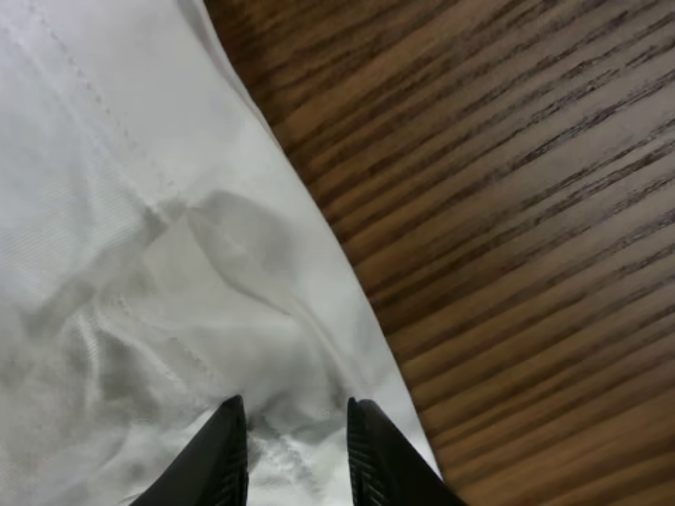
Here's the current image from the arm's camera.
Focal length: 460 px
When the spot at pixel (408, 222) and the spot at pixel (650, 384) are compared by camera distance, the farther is the spot at pixel (650, 384).
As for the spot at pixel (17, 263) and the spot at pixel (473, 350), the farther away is the spot at pixel (473, 350).
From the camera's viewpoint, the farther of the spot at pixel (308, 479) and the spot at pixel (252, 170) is the spot at pixel (308, 479).
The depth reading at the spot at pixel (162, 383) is 9cm.
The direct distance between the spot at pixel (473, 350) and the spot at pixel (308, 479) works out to 5cm.
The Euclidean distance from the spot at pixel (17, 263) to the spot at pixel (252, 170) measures 5cm.
